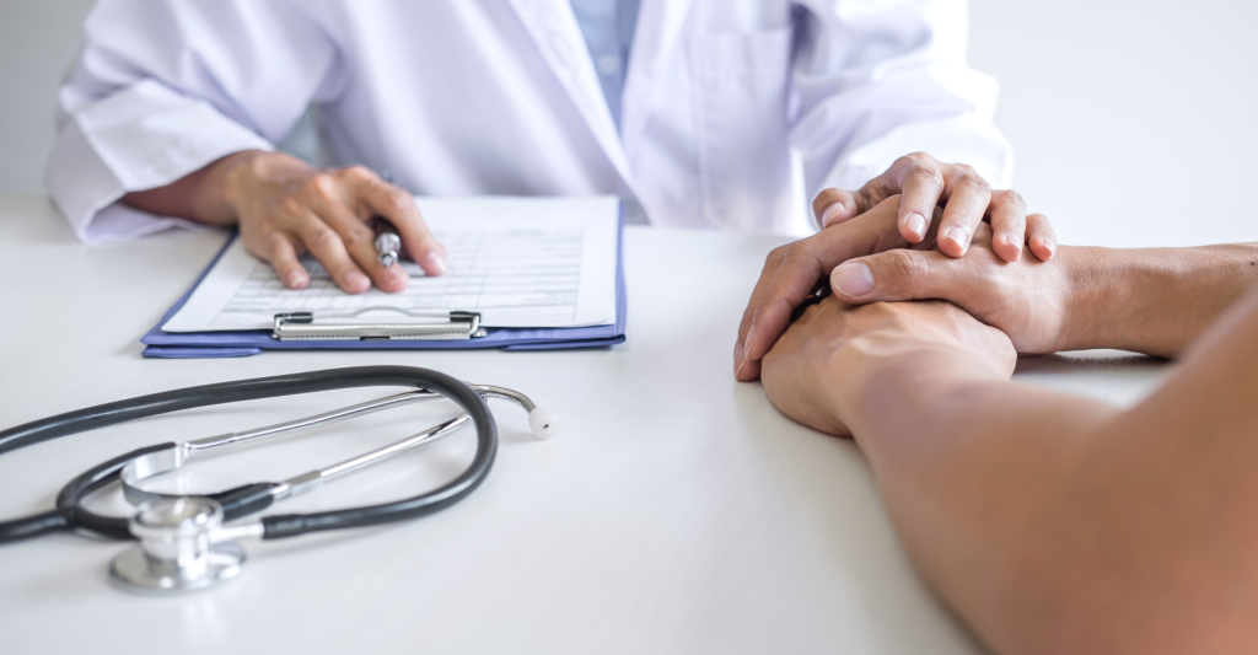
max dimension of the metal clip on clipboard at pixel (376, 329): 4 in
